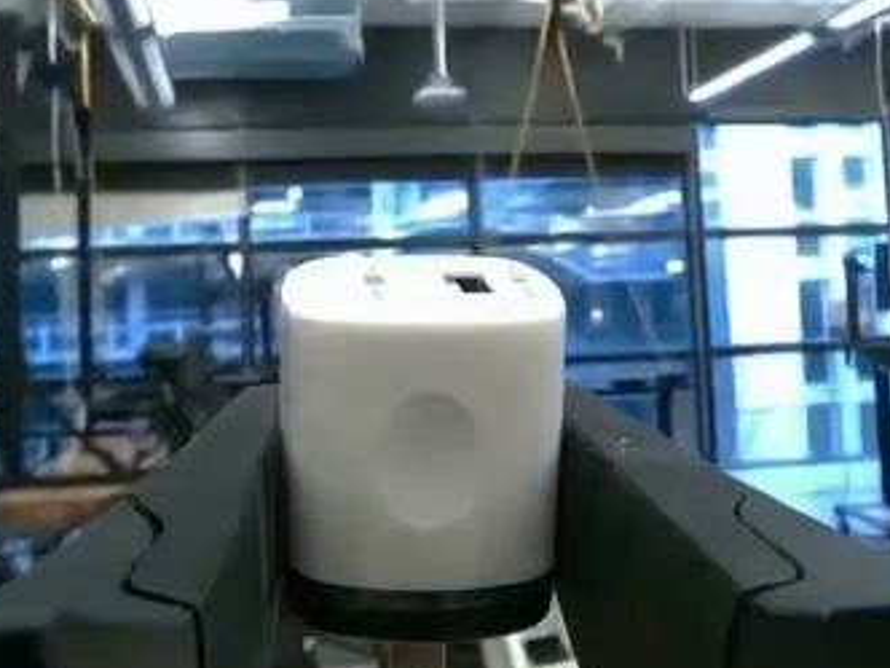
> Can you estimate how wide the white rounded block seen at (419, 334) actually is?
2.8 cm
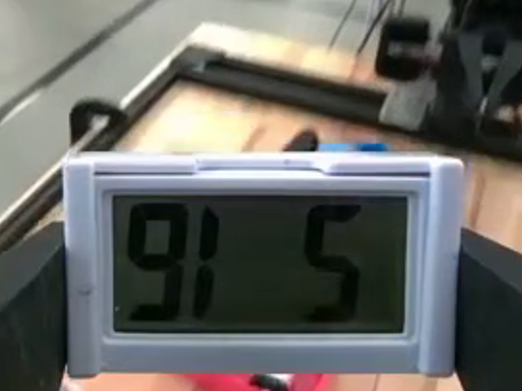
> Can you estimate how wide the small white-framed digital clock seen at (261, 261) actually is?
3.2 cm
